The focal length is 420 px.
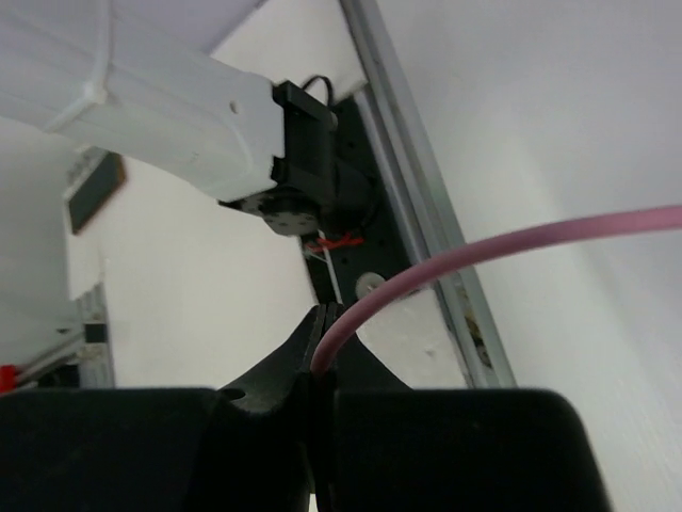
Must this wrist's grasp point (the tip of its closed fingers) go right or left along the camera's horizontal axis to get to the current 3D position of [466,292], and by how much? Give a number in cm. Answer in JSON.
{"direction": "right", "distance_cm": 9.9}

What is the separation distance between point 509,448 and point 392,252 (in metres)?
0.325

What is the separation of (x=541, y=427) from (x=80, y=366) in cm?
81.7

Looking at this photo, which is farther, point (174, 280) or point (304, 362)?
point (174, 280)

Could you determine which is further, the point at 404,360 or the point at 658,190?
the point at 404,360

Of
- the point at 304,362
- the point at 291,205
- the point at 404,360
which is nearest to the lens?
the point at 304,362

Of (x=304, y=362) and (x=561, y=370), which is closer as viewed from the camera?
(x=304, y=362)

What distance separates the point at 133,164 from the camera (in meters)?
0.647

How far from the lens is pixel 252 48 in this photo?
49.9 centimetres

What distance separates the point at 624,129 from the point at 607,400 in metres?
0.173

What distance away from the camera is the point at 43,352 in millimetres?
838

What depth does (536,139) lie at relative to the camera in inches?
11.89

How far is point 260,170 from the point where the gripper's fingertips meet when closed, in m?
0.116

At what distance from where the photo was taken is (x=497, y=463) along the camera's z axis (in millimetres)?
30

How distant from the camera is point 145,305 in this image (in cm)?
58.6

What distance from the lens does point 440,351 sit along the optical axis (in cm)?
32.3

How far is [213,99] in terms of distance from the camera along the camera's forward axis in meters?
0.207

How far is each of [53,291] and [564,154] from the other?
0.990 metres

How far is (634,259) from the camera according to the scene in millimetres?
259

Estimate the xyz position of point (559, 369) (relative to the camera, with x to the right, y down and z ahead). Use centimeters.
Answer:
(14.3, 7.3, 27.6)

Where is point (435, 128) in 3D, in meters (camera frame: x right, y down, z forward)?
(0.077, -0.109, 0.352)

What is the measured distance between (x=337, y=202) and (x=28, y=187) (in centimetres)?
70.3

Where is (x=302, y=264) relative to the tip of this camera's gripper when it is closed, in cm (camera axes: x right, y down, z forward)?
(-3.6, -1.4, 27.2)

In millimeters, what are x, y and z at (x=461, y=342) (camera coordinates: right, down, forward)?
(89, 63, 316)

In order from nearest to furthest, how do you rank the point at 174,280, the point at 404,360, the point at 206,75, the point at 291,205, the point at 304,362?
the point at 304,362 < the point at 206,75 < the point at 291,205 < the point at 404,360 < the point at 174,280

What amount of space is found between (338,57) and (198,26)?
0.684 feet

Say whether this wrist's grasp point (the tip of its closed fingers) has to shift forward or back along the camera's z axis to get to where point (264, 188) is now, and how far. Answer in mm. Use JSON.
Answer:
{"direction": "forward", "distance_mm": 101}
